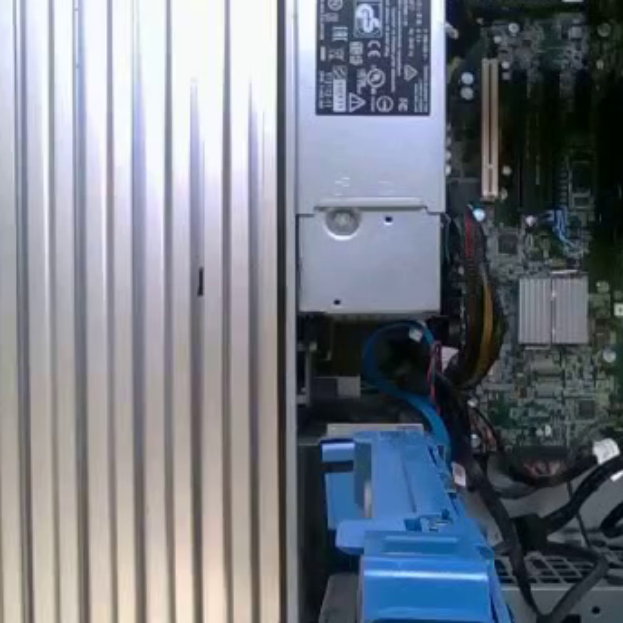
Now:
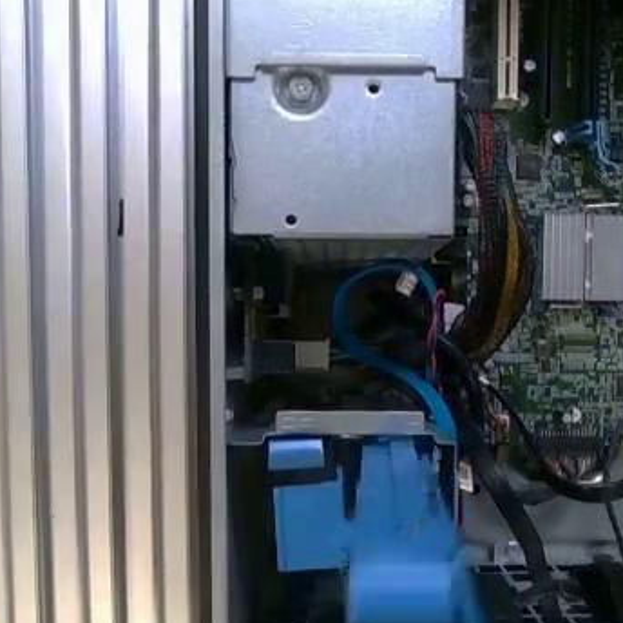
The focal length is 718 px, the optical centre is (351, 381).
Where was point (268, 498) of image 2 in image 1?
[322, 481]
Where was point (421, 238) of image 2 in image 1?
[418, 312]
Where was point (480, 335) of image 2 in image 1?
[468, 372]
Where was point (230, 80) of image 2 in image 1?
[299, 216]
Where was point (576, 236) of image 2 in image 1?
[544, 295]
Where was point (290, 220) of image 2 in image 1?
[337, 302]
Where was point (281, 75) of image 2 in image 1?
[330, 212]
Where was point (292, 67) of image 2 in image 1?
[336, 208]
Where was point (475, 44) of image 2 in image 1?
[466, 154]
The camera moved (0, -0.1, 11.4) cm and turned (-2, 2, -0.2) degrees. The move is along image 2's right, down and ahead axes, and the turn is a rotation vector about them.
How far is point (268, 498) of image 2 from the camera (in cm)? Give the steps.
In image 1: (322, 481)
Lens distortion: small
With the camera's turn undone = (322, 481) rotated by (2, -2, 0.2) degrees = (297, 456)
Parallax in y = 456 - 498 = -42 px
Pixels from centre = 456 - 381 = 75 px
Depth = (focal length * move down - pixels from centre * move ahead) / parallax = (718 * (-0.1) - 75 * 11.4) / (-42) = (-71.8 - 855) / (-42) = -926.8 / (-42) = 22.1 cm
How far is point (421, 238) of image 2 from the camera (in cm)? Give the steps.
In image 1: (418, 312)
Lens distortion: small
With the camera's turn undone = (418, 312) rotated by (2, -2, 0.2) degrees = (393, 287)
Parallax in y = 287 - 238 = 49 px
Pixels from centre = 287 - 381 = -94 px
Depth = (focal length * move down - pixels from centre * move ahead) / parallax = (718 * (-0.1) - (-94) * 11.4) / 49 = (-71.8 - (-1071.6)) / 49 = 999.8 / 49 = 20.4 cm
